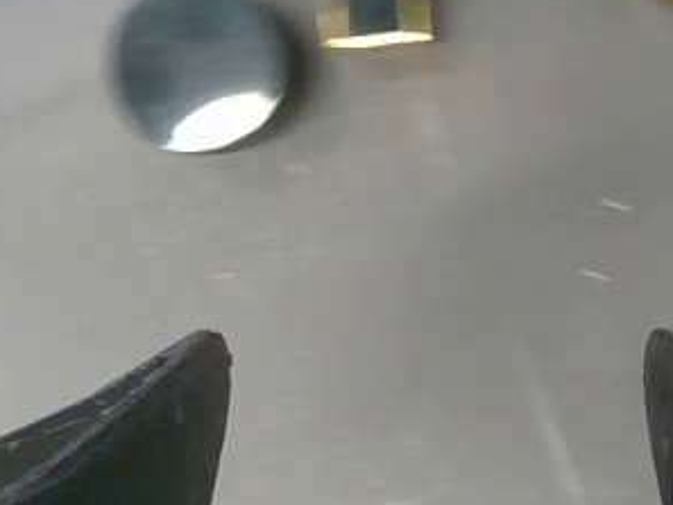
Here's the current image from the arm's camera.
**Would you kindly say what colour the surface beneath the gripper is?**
Grey.

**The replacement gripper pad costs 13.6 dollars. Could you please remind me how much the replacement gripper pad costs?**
The replacement gripper pad costs 13.6 dollars.

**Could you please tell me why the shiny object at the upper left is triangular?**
It isn't triangular; it's round.

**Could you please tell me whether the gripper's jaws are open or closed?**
They are open.

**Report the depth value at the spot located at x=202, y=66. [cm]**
23.0

